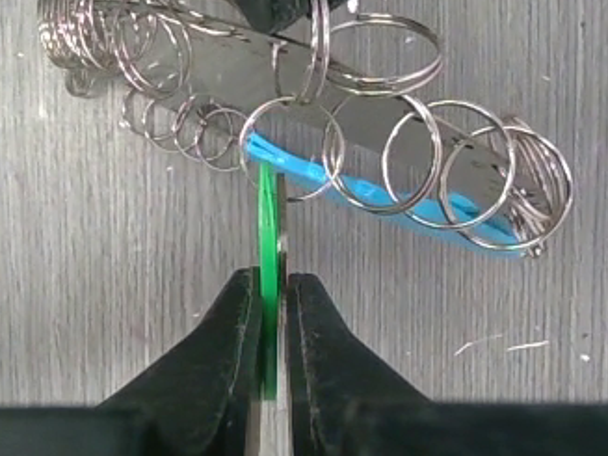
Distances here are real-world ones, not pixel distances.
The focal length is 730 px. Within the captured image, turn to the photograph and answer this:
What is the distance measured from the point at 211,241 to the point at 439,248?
89 millimetres

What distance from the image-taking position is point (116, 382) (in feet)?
0.915

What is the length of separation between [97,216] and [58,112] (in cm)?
4.1

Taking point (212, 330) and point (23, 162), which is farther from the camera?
point (23, 162)

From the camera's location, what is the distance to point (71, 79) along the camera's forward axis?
254 millimetres

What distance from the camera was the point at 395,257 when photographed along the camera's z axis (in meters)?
0.285

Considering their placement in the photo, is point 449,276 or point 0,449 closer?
point 0,449

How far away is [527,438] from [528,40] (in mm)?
269

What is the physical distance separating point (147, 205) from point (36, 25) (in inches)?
3.00

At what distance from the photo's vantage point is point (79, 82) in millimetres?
257

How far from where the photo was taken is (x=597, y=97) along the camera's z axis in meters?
0.285

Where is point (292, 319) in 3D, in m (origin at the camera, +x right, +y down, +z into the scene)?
(-0.002, 0.014, 0.117)

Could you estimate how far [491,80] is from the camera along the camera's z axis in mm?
280

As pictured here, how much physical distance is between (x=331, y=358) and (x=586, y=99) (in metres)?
0.226

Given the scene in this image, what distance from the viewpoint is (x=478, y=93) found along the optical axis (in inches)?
11.02

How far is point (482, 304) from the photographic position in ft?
0.955

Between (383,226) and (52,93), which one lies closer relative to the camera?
(52,93)

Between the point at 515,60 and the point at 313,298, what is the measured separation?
0.190 metres

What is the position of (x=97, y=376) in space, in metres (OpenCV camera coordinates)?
(-0.079, 0.056, 0.278)

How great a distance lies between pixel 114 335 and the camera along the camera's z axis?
27.6cm

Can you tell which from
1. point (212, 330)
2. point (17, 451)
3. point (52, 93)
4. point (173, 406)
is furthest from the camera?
point (52, 93)

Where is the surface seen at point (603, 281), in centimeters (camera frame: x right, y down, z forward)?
(12.0, 2.1, 29.6)

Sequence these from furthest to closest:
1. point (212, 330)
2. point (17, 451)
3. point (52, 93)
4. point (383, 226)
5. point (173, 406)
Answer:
point (383, 226) → point (52, 93) → point (212, 330) → point (173, 406) → point (17, 451)
